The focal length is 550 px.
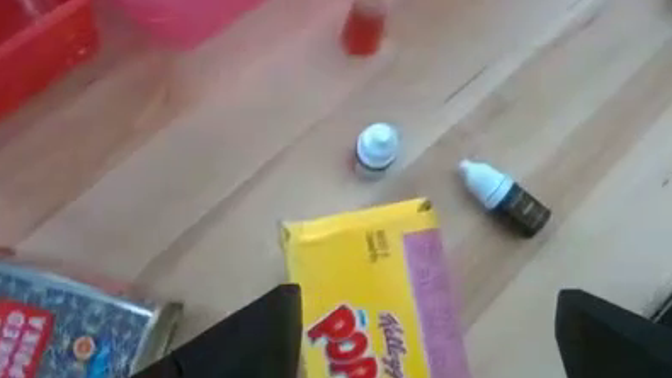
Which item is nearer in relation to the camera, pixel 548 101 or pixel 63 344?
pixel 63 344

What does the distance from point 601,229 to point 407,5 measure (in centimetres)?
15.2

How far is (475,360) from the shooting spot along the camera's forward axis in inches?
10.11

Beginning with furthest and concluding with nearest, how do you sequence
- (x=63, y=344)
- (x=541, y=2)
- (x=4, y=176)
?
(x=541, y=2) → (x=4, y=176) → (x=63, y=344)

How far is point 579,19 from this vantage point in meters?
0.291

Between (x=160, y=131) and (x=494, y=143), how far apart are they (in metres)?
0.162

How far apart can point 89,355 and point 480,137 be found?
198mm

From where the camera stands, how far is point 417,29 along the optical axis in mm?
283

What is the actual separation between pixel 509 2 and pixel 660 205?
13.4cm

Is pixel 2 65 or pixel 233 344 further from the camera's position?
pixel 2 65

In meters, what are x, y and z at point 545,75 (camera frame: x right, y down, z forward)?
(0.110, -0.060, 0.284)

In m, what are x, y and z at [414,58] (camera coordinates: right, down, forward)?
(0.040, -0.066, 0.280)

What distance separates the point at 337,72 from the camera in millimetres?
277

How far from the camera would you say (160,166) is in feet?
0.861

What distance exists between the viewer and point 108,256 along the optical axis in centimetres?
25.4

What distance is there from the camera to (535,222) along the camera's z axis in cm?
25.2

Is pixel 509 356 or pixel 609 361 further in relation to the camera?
pixel 509 356

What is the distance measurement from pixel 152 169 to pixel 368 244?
15.7 centimetres

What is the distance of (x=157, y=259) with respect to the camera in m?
0.255

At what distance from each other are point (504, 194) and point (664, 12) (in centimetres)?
15.1

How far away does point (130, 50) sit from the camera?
10.66 inches

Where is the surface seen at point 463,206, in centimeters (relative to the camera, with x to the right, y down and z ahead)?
(6.3, 0.9, 26.9)

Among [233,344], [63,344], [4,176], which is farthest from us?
[4,176]
